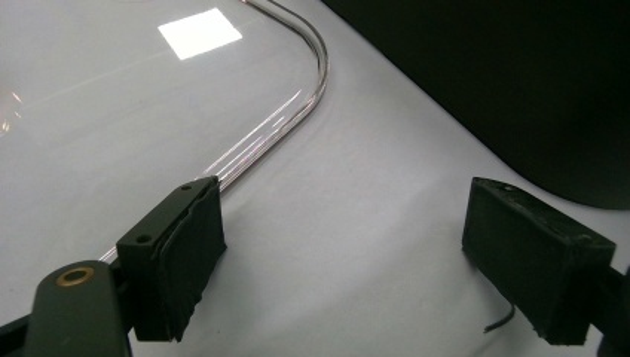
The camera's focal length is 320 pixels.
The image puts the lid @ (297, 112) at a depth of 0.129 meters.
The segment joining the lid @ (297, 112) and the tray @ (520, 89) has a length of 0.076 meters.
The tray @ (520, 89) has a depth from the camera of 0.096 meters.
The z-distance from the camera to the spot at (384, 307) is 0.094 meters.
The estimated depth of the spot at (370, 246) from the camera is 0.103 meters.
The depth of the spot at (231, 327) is 0.093 meters.
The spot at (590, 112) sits 0.084 meters from the camera.
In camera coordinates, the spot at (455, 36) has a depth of 0.106 meters.
